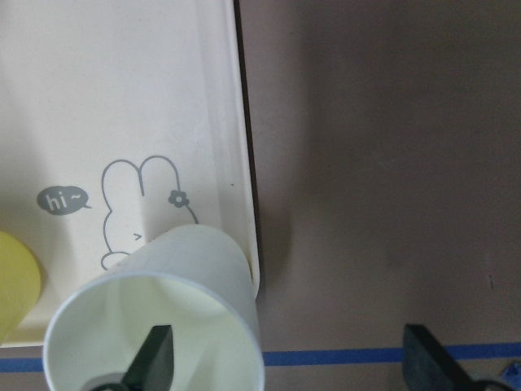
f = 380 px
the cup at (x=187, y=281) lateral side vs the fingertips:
left
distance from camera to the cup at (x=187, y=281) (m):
0.124
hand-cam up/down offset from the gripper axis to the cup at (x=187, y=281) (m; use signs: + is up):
+0.034
